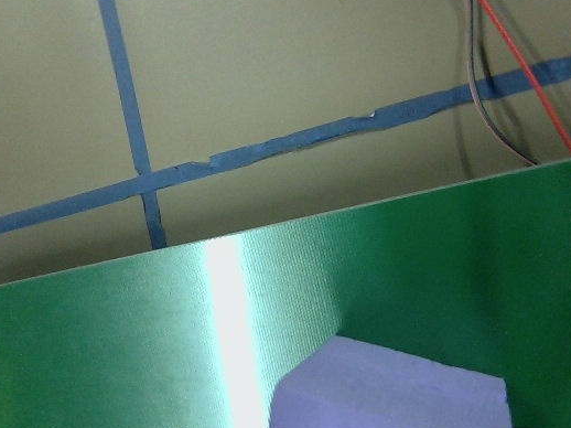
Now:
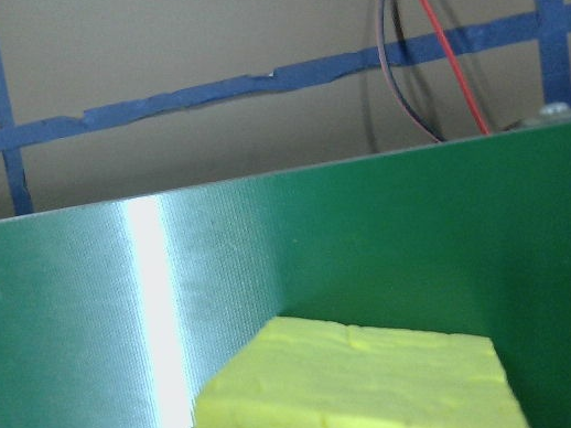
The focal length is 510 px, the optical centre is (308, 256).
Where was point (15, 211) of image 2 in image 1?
[151, 245]
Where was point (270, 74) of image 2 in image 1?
[371, 115]
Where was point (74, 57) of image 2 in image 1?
[201, 112]
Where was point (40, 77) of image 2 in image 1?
[172, 131]
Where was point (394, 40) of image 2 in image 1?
[482, 77]
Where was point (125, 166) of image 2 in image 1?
[245, 201]
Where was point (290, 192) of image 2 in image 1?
[409, 215]
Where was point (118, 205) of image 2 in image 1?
[262, 233]
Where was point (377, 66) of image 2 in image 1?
[469, 101]
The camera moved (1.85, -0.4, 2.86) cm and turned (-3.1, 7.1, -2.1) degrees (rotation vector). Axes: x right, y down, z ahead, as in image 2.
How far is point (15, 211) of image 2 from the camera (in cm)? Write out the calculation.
In image 1: (151, 245)
Lens distortion: small
With the camera's turn undone = (151, 245) rotated by (3.1, -7.1, 2.1) degrees = (79, 209)
Disparity in x = 79 - 15 = 64 px
Pixels from centre = 79 - 308 = -229 px
Depth = (focal length * move right - pixels from centre * move ahead) / disparity = (510 * 1.85 - (-229) * 2.86) / 64 = (943.5 - (-654.94)) / 64 = 1598.44 / 64 = 25.0 cm
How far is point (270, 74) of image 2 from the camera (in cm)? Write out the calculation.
In image 1: (371, 115)
Lens distortion: small
With the camera's turn undone = (371, 115) rotated by (3.1, -7.1, 2.1) degrees = (314, 87)
Disparity in x = 314 - 270 = 44 px
Pixels from centre = 314 - 308 = 6 px
Depth = (focal length * move right - pixels from centre * move ahead) / disparity = (510 * 1.85 - 6 * 2.86) / 44 = (943.5 - 17.16) / 44 = 926.34 / 44 = 21.1 cm
